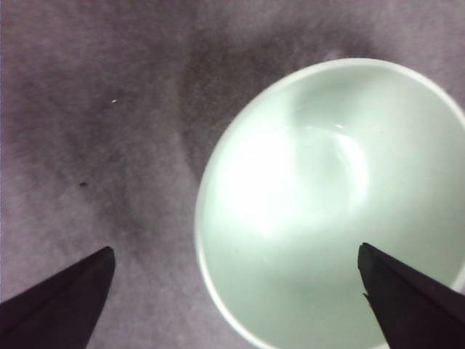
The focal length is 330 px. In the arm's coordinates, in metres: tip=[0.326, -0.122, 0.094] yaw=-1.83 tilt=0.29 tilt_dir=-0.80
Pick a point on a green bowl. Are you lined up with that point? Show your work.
Green bowl: pixel (344, 156)
Where the gripper would land: (225, 220)
Error right in the picture ≈ 0.074 m
Error up in the picture ≈ 0.031 m
Picture right, in the arm's axes = (cos(yaw), sin(yaw)) = (cos(-1.83), sin(-1.83)) = (-0.256, -0.967)
Picture up, in the arm's axes = (-sin(yaw), cos(yaw)) = (0.967, -0.256)
Move = error right × picture right + error up × picture up = 0.074 × (-0.256, -0.967) + 0.031 × (0.967, -0.256) = (0.011, -0.079) m
Goal = tip + move = (0.326, -0.122) + (0.011, -0.079) = (0.337, -0.201) m
Length of the move = √(0.011² + (-0.079)²) = 0.080 m
Lined up (within 0.02 m)? 0.080 ≥ 0.02, so no
